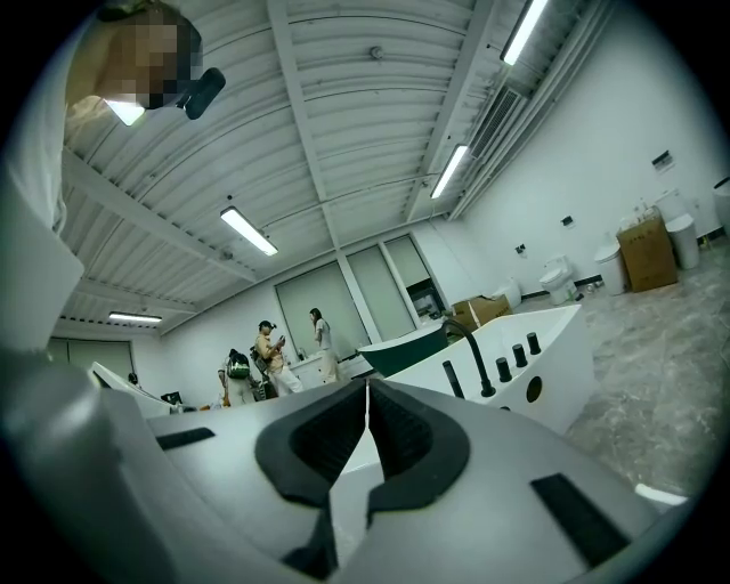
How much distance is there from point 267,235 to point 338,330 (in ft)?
7.42

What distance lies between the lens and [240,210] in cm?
179.3

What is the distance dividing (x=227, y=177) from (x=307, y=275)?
2556mm

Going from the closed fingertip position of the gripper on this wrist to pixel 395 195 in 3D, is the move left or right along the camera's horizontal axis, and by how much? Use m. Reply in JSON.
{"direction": "right", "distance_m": 0.523}

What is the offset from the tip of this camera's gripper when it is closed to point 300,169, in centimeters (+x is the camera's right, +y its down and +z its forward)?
(-78.2, -149.8, 159.5)

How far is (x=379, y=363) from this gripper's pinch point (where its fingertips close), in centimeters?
219.2

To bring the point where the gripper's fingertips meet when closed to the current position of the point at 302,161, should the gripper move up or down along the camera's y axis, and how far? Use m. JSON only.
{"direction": "up", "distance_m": 1.535}

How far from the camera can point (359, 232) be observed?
3.60 metres

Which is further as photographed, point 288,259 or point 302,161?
point 288,259

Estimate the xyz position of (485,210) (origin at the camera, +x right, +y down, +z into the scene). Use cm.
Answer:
(260.9, -180.3, 316.4)

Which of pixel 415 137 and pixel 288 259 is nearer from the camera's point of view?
pixel 415 137

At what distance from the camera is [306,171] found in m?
1.77

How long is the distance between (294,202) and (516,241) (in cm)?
406.5

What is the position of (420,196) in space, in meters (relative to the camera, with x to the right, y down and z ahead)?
(0.989, -1.783, 2.910)

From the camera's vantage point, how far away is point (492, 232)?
3239 millimetres

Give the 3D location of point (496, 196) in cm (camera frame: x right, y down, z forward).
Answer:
(261.1, -192.2, 272.8)

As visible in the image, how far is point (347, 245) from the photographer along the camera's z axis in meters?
3.79

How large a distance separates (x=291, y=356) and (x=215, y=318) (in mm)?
2150

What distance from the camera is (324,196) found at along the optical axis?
2068 mm

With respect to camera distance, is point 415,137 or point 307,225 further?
point 307,225

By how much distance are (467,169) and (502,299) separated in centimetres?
257.8

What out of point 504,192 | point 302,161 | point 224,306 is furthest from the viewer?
point 224,306

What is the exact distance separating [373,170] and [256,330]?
3.78m

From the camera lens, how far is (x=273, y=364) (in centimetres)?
234.6

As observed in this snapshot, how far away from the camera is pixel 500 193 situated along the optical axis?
261.7 centimetres

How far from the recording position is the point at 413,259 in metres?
3.94

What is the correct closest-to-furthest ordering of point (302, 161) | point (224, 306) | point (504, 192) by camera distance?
point (302, 161) < point (504, 192) < point (224, 306)
